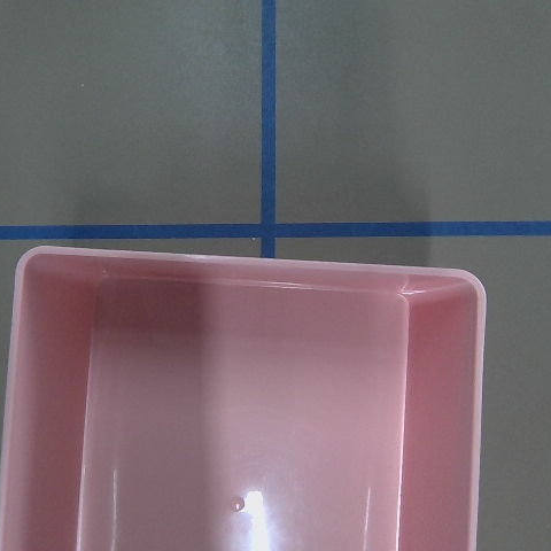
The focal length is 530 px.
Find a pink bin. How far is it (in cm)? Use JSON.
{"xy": [203, 402], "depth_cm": 37.5}
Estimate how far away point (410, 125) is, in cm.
37.7
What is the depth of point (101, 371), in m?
0.38
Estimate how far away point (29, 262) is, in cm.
28.8
